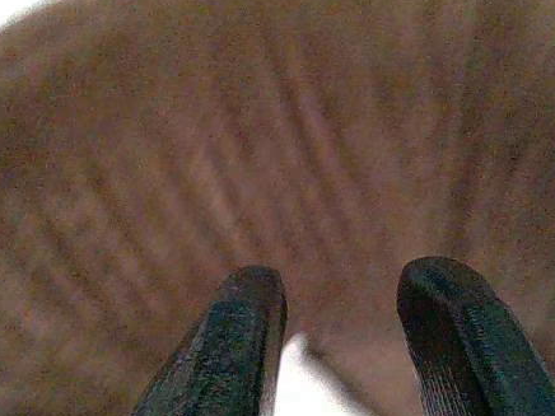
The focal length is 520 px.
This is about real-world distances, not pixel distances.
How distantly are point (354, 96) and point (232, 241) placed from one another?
6.56 inches

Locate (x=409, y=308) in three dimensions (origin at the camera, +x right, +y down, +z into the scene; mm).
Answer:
(24, 18, 92)

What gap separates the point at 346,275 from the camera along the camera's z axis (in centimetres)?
48.7

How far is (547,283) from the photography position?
397 millimetres

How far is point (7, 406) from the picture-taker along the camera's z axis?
46.1cm

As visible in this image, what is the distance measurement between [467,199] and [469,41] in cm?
12.0

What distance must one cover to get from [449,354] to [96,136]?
1.377ft

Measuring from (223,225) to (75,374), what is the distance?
0.671ft

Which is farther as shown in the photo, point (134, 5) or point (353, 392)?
point (353, 392)

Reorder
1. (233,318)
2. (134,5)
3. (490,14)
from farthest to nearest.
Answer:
(134,5), (490,14), (233,318)

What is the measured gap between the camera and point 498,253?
1.375 feet

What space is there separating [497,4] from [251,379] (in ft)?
1.259

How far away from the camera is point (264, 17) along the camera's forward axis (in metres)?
0.421

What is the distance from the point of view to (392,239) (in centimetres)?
45.9

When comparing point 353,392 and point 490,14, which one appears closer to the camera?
point 490,14

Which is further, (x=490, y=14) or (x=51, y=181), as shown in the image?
(x=51, y=181)

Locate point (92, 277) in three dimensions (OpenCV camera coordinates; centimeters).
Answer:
(-16.6, 6.4, 47.5)

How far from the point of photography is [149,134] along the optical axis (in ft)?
1.457

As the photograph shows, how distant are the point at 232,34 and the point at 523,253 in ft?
0.948

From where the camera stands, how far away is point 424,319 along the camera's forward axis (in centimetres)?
8.3

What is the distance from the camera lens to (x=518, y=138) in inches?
14.51

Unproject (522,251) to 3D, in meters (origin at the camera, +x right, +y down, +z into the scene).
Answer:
(0.193, 0.034, 0.400)

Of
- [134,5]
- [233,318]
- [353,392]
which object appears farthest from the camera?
[353,392]
